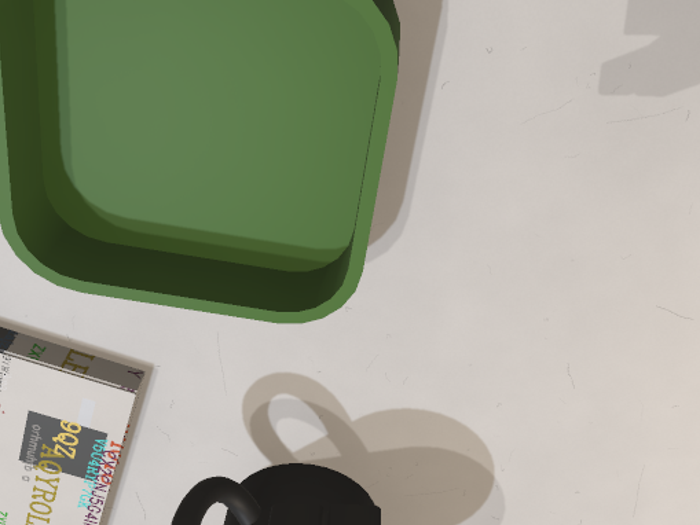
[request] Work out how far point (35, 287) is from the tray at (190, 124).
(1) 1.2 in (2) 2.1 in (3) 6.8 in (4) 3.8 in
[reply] 4
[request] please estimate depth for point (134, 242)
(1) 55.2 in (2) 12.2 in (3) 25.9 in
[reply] 2
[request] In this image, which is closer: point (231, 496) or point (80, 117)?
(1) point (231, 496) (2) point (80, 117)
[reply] 2
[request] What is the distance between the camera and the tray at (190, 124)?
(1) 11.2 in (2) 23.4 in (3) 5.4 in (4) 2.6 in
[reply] 1
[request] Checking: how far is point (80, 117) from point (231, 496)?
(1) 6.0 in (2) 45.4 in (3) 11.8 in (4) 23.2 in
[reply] 1
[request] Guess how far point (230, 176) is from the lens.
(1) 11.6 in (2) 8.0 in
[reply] 1
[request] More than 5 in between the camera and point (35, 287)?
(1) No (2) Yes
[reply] 2
